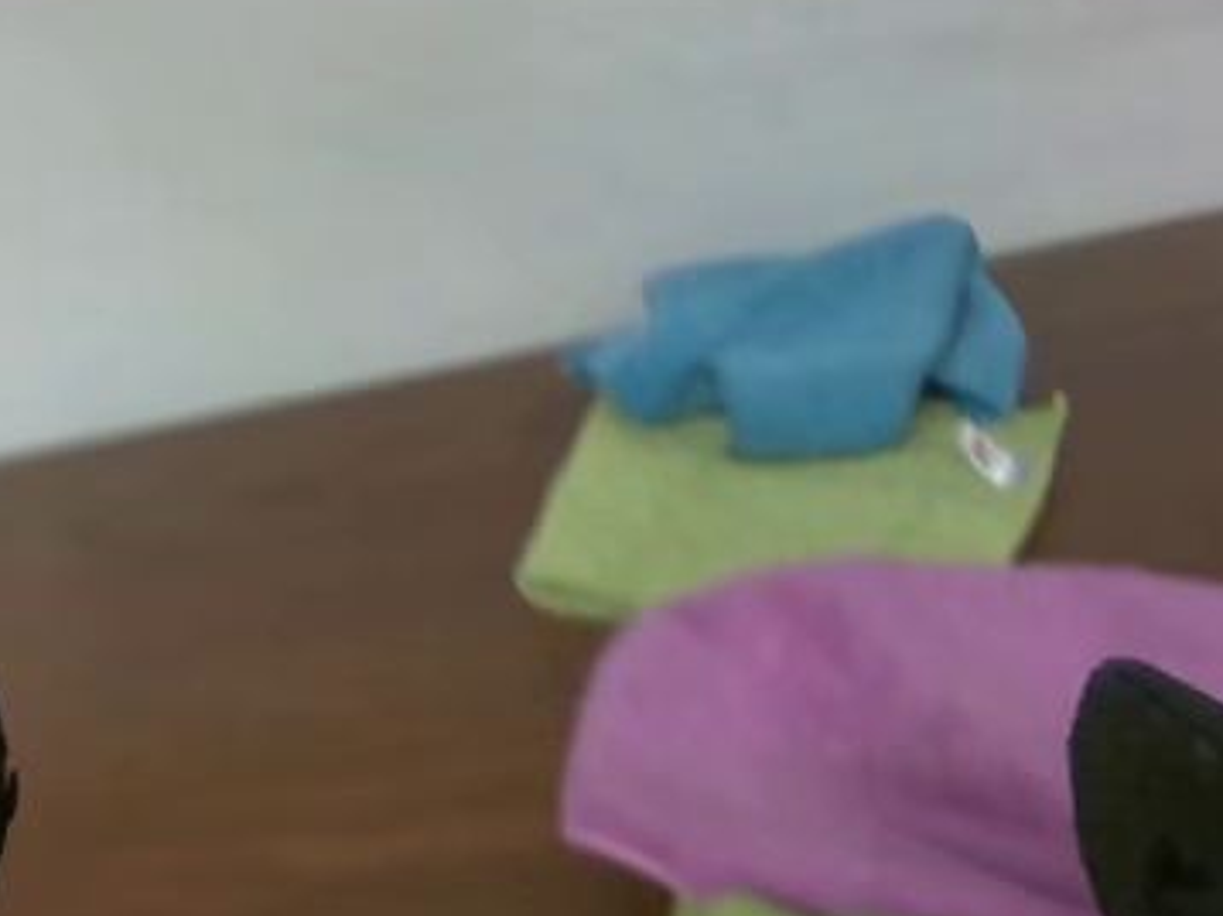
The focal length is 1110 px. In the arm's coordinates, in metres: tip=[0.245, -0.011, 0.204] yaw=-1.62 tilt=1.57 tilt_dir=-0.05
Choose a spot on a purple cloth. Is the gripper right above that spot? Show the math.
Purple cloth: pixel (825, 719)
Spot straight below the gripper: below the image
Error right in the image ≈ 0.049 m
Error up in the image ≈ 0.183 m
Image right, in the arm's axes = (cos(yaw), sin(yaw)) = (cos(-1.62), sin(-1.62)) = (-0.049, -0.999)
Image up, in the arm's axes = (-sin(yaw), cos(yaw)) = (0.999, -0.049)
Move = error right × image right + error up × image up = 0.049 × (-0.049, -0.999) + 0.183 × (0.999, -0.049) = (0.180, -0.058) m
Target = tip + move = (0.245, -0.011) + (0.180, -0.058) = (0.425, -0.069) m
Length of the move = √(0.180² + (-0.058)²) = 0.189 m
Lined up (within 0.02 m)? 0.189 ≥ 0.02, so no
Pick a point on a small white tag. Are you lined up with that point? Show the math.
Small white tag: pixel (999, 466)
Spot straight below the gripper: below the image
Error right in the image ≈ 0.153 m
Error up in the image ≈ 0.324 m
Image right, in the arm's axes = (cos(yaw), sin(yaw)) = (cos(-1.62), sin(-1.62)) = (-0.049, -0.999)
Image up, in the arm's axes = (-sin(yaw), cos(yaw)) = (0.999, -0.049)
Move = error right × image right + error up × image up = 0.153 × (-0.049, -0.999) + 0.324 × (0.999, -0.049) = (0.316, -0.169) m
Target = tip + move = (0.245, -0.011) + (0.316, -0.169) = (0.561, -0.180) m
Length of the move = √(0.316² + (-0.169)²) = 0.358 m
Lined up (within 0.02 m)? 0.358 ≥ 0.02, so no
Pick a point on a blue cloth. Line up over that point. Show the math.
Blue cloth: pixel (801, 346)
Spot straight below the gripper: below the image
Error right in the image ≈ 0.088 m
Error up in the image ≈ 0.375 m
Image right, in the arm's axes = (cos(yaw), sin(yaw)) = (cos(-1.62), sin(-1.62)) = (-0.049, -0.999)
Image up, in the arm's axes = (-sin(yaw), cos(yaw)) = (0.999, -0.049)
Move = error right × image right + error up × image up = 0.088 × (-0.049, -0.999) + 0.375 × (0.999, -0.049) = (0.370, -0.106) m
Target = tip + move = (0.245, -0.011) + (0.370, -0.106) = (0.615, -0.117) m
Length of the move = √(0.370² + (-0.106)²) = 0.385 m
Lined up before moving (within 0.02 m)? 0.385 ≥ 0.02, so no
